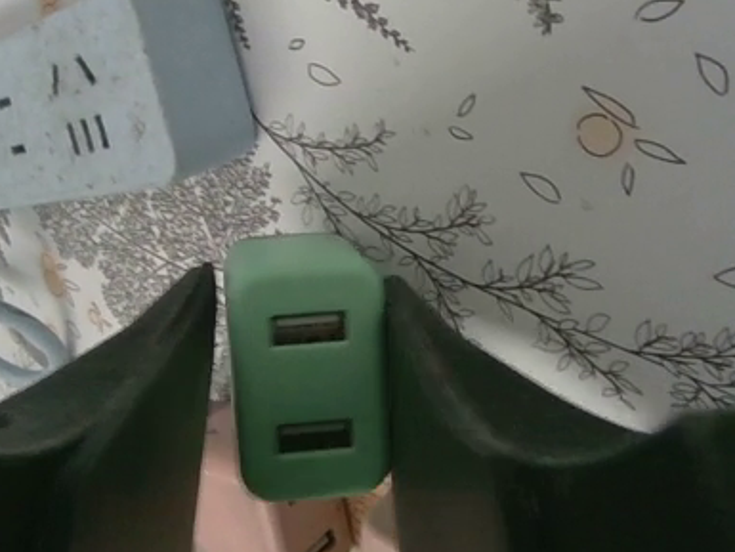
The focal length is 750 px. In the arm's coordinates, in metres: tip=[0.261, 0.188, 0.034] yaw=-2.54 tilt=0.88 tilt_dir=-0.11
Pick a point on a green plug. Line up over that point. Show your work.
Green plug: at (302, 386)
Where the gripper would land: (364, 254)
Error right in the picture ≈ 0.021 m (measured in the arm's xy plane; from this camera angle, the point appears left of the landing spot)
Error up in the picture ≈ -0.003 m
Picture right, in the arm's axes = (cos(yaw), sin(yaw)) = (cos(-2.54), sin(-2.54)) = (-0.824, -0.566)
Picture up, in the arm's axes = (-sin(yaw), cos(yaw)) = (0.566, -0.824)
Move = error right * picture right + error up * picture up = 0.021 * (-0.824, -0.566) + (-0.003) * (0.566, -0.824) = (-0.019, -0.009) m
New position = tip + move = (0.261, 0.188) + (-0.019, -0.009) = (0.242, 0.179) m
Length of the move = sqrt((-0.019)^2 + (-0.009)^2) = 0.021 m
Lined up before moving (within 0.02 m)? 0.021 >= 0.02, so no
